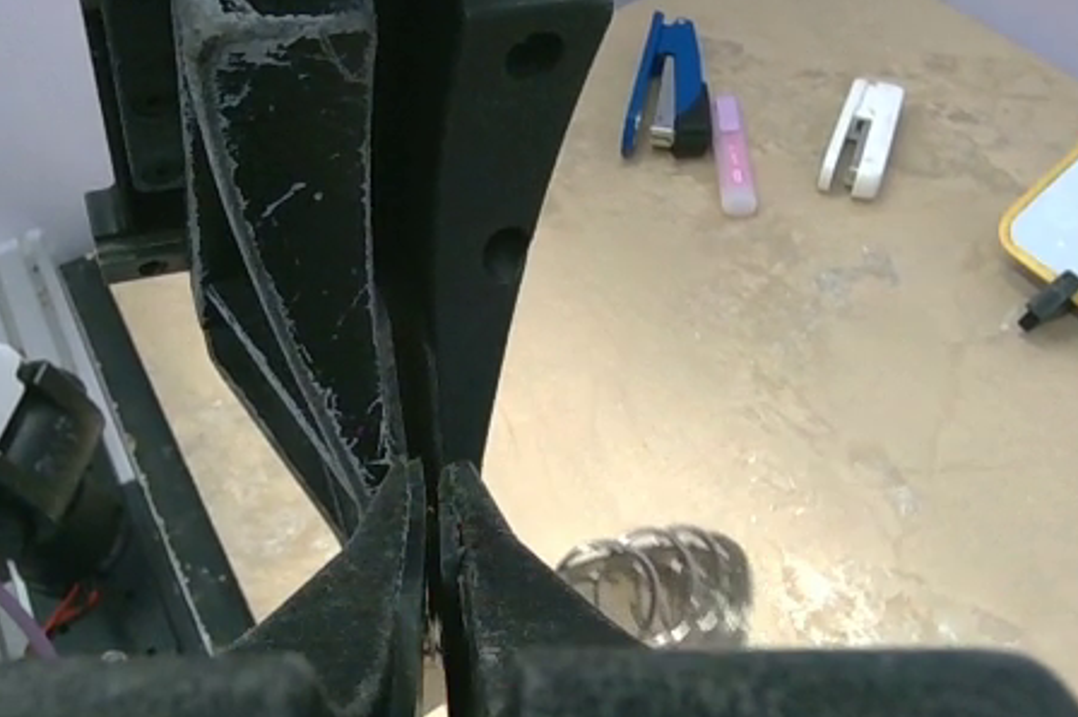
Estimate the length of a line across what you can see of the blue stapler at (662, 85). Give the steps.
Physical span ≈ 5.7 cm
Opposite edges: (634, 85), (706, 85)
Span in pixels = 706 - 634 = 72 px
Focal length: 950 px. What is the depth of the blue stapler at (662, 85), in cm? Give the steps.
Distance = focal length * physical span / span in pixels = 950 * 5.7 / 72 = 75.2 cm
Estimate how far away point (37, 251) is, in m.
0.74
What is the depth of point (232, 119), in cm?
11.2
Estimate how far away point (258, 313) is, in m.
0.17
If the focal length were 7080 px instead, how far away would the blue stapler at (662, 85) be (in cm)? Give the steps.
Distance = focal length * physical span / span in pixels = 7080 * 5.7 / 72 = 560.5 cm
